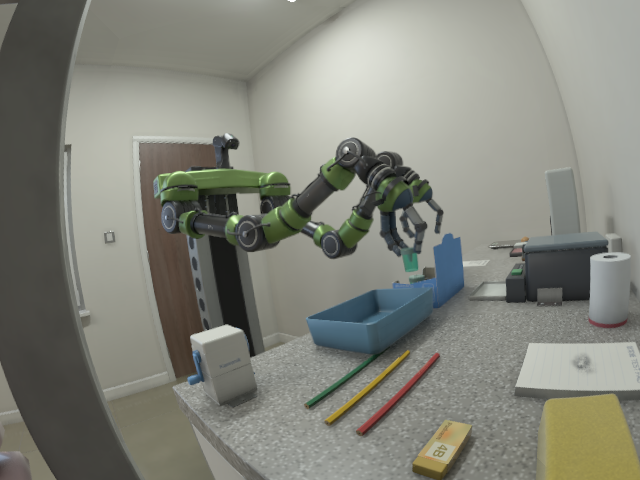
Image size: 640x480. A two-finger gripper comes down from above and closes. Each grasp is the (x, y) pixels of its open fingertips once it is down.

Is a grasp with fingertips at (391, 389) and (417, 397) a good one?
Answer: Yes

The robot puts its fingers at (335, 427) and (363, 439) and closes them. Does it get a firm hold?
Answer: No

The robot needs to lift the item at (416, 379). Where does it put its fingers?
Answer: [[386, 389], [422, 396]]

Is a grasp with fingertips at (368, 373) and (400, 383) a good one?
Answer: Yes

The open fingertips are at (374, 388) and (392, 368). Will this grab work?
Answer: No

